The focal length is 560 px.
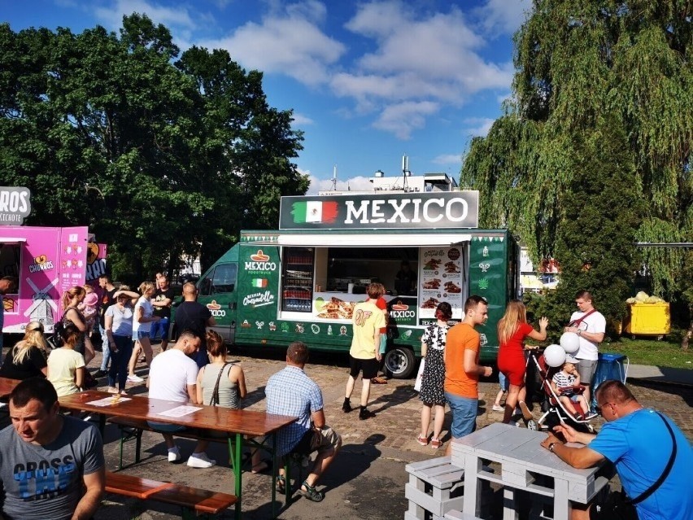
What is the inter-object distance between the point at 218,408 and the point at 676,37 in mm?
17387

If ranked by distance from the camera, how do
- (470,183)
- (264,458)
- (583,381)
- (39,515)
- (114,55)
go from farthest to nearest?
(114,55)
(470,183)
(583,381)
(264,458)
(39,515)

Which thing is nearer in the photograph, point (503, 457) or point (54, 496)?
point (54, 496)

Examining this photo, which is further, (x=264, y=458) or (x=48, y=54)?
(x=48, y=54)

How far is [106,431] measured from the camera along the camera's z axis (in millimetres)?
6812

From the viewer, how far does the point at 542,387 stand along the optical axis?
7.49m

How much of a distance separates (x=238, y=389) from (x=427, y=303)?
20.6ft

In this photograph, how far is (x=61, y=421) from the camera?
2.78m

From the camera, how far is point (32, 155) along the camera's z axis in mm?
20281

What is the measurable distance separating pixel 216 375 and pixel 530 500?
3.04 meters

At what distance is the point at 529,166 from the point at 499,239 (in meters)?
7.49

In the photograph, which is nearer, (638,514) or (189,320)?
(638,514)

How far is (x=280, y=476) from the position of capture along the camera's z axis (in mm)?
5016

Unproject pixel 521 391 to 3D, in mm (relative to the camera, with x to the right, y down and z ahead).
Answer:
(2155, 1610, 6859)

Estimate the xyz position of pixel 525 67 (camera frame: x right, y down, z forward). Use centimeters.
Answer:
(560, -602, 1742)

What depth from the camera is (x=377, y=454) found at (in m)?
6.25

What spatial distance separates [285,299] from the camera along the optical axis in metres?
12.1

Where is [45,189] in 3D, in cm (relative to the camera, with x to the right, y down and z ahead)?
(-1087, -256, 2017)

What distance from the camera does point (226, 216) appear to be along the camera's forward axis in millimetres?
24625

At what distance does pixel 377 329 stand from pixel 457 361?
7.59 ft

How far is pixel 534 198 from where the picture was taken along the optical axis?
53.4 ft

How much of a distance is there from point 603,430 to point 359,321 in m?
4.64

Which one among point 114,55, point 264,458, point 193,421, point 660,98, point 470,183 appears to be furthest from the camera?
point 114,55
